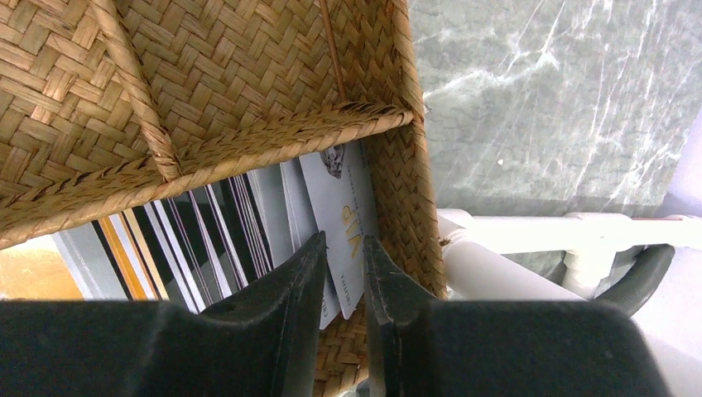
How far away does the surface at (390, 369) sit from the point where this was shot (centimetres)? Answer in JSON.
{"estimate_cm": 5.3}
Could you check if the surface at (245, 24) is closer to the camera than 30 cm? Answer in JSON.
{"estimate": true}
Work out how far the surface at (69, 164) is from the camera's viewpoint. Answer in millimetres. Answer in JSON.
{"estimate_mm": 134}
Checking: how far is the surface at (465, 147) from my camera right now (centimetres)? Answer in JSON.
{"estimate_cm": 22.9}
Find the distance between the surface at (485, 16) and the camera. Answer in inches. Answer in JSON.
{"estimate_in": 8.3}
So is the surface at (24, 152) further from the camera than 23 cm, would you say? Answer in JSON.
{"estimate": false}
